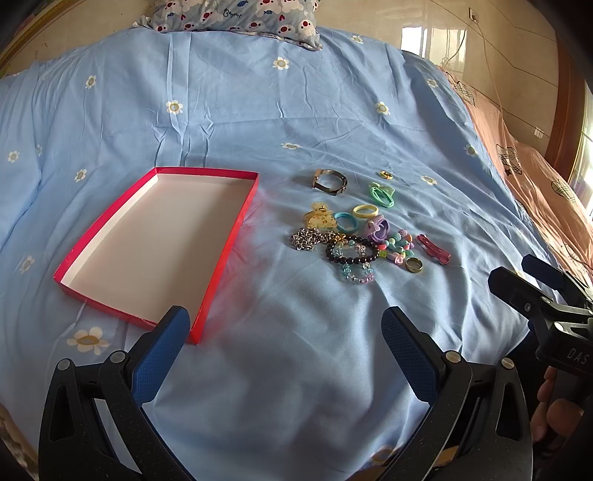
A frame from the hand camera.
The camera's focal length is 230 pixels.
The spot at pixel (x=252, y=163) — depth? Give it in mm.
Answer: approximately 417 millimetres
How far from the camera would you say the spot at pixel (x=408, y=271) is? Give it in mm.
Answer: approximately 238 millimetres
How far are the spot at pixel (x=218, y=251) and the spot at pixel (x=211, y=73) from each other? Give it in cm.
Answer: approximately 52.9 centimetres
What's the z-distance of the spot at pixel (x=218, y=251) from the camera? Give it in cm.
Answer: approximately 26.3 centimetres
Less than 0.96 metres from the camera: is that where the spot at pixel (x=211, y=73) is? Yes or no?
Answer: yes
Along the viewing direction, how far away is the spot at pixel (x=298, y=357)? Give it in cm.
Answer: approximately 16.2 centimetres
